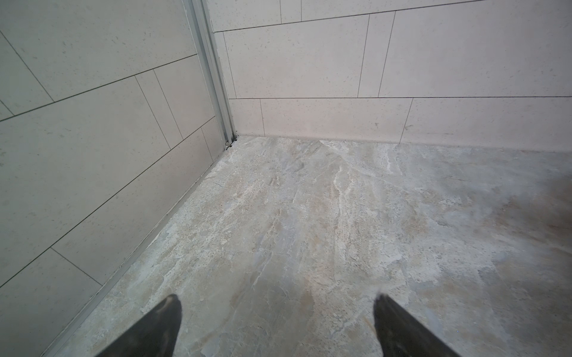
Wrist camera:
point <310, 303> camera distance: 20.1 cm
3D distance between point <424, 270> and point <431, 61>: 32.5 cm
point-to-point distance point <310, 303>–point <249, 20>: 45.3 cm
camera-to-point <214, 231> distance: 28.2 cm
